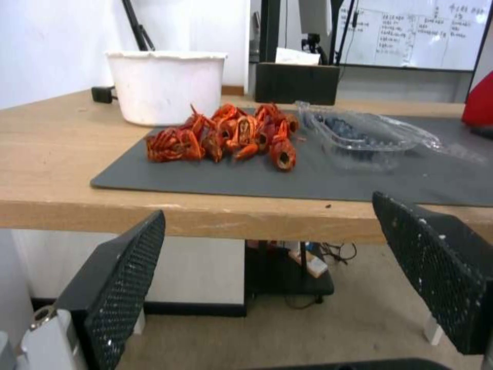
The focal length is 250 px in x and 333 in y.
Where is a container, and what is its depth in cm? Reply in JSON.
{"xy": [158, 84], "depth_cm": 40.4}
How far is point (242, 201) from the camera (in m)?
0.24
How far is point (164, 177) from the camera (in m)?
0.27
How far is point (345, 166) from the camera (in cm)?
30.8
